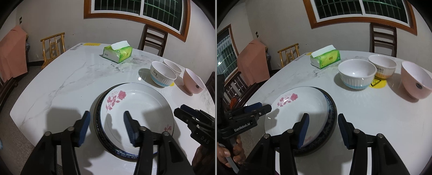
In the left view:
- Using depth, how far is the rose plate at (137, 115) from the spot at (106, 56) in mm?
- 306 mm
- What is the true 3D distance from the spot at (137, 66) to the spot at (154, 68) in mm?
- 120 mm
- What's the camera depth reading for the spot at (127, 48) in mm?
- 355 mm
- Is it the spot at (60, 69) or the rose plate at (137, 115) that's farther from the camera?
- the spot at (60, 69)
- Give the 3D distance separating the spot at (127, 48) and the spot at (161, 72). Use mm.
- 196 mm
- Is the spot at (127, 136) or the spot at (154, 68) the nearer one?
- the spot at (127, 136)
